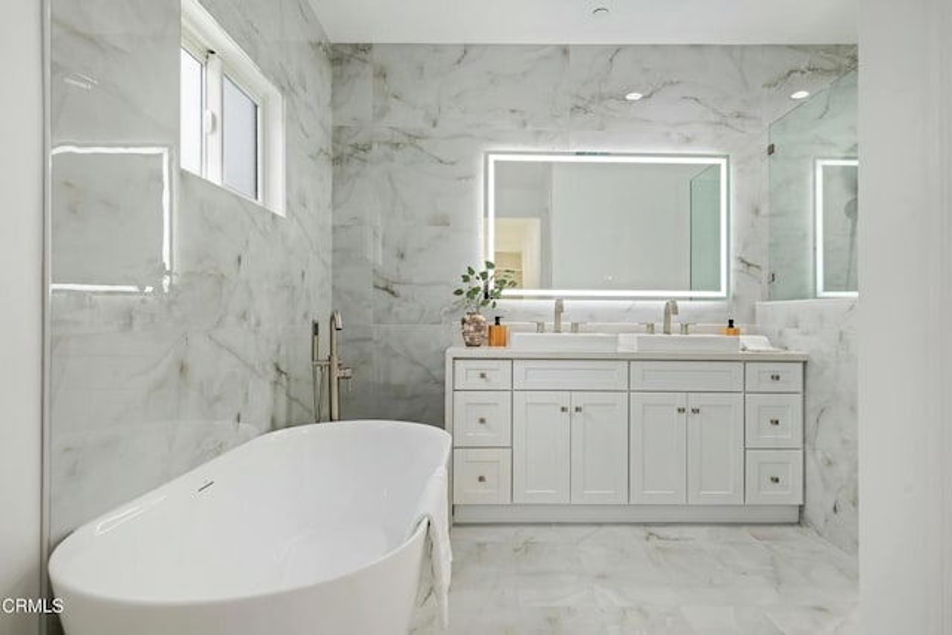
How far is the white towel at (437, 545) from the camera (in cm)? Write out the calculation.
Edge pixels: (436, 469), (442, 628)
Physical span ≈ 37.3 cm
Span in the image = √((442 - 436)² + (628 - 469)²) = 159 px
Focal length ≈ 560 px
Distance from the camera = focal length × physical span / span in the image = 560 × 37.3 / 159 = 131.4 cm
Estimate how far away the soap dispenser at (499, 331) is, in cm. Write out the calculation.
Edge pixels: (498, 315), (498, 347)
Physical span ≈ 17.8 cm
Span in the image = 347 - 315 = 32 px
Distance from the camera = focal length × physical span / span in the image = 560 × 17.8 / 32 = 311.5 cm
